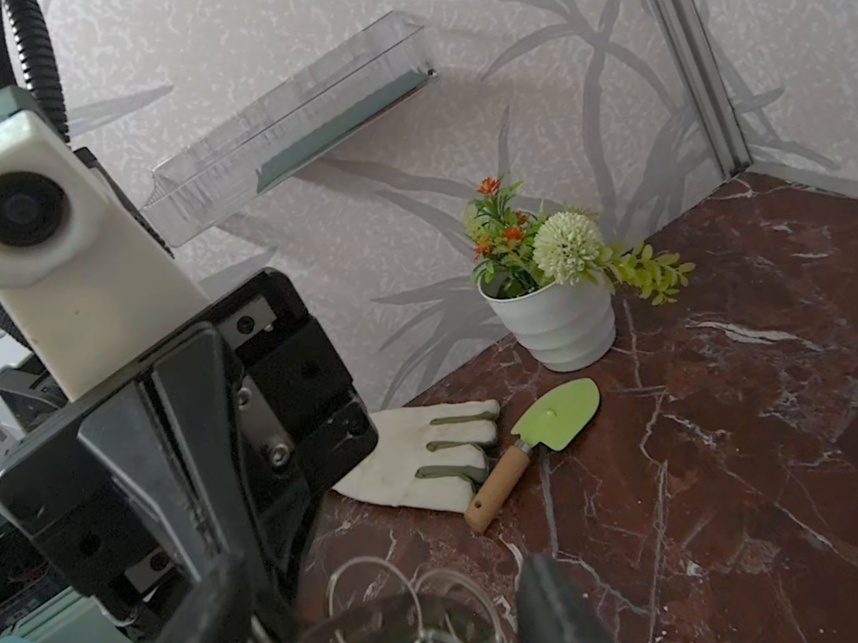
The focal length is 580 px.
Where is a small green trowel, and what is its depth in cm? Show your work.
Location: (565, 409)
Edges: (466, 511), (591, 380)
Apparent size = √((591 - 466)² + (511 - 380)²) = 181 px
True size ≈ 18.2 cm
Depth = focal length · true size / apparent size = 580 · 18.2 / 181 = 58.3 cm
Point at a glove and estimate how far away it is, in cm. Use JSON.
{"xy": [427, 463], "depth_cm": 63.2}
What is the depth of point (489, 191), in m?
0.633
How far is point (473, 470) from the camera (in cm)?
58.3
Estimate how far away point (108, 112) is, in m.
0.707
